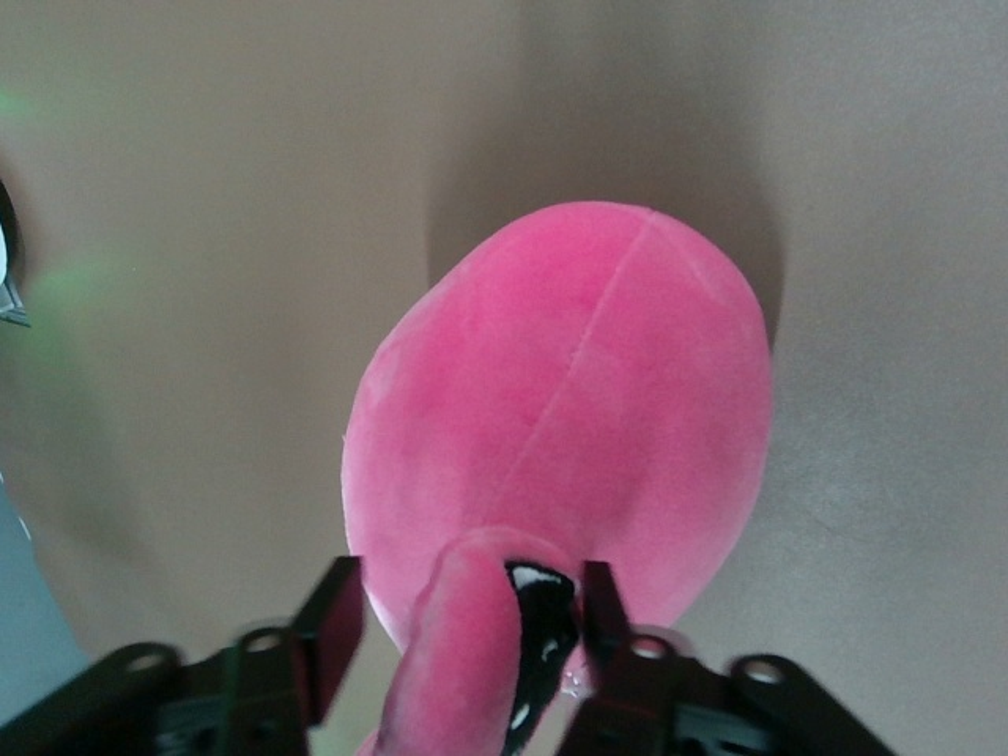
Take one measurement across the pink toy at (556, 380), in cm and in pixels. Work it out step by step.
True span ≈ 13.2 cm
Edge pixels: (556, 207), (556, 687)
Span in the image = 687 - 207 = 480 px
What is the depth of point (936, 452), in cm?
21.3
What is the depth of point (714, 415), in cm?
16.4
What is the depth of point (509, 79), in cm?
22.8
